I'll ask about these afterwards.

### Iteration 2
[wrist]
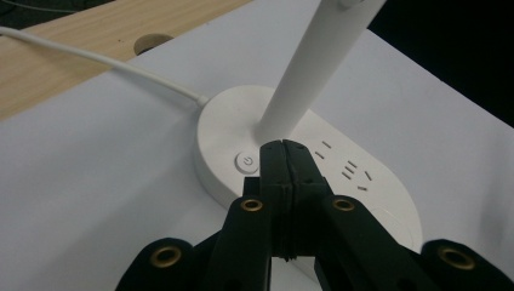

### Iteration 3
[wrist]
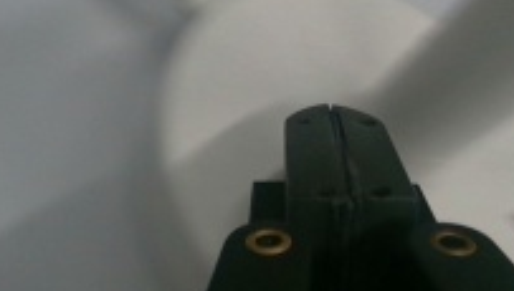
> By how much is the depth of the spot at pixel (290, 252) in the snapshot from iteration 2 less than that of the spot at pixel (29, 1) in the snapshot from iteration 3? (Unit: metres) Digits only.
0.062
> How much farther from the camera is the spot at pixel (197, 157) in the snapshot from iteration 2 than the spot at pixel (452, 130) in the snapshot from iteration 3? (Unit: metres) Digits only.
0.080
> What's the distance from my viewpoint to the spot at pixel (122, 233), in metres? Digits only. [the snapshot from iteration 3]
0.124
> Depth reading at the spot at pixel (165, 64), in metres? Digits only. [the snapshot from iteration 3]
0.149
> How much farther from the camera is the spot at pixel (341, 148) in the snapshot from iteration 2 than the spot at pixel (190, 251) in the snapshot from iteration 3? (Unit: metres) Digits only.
0.100
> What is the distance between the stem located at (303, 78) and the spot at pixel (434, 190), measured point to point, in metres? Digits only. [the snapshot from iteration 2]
0.202
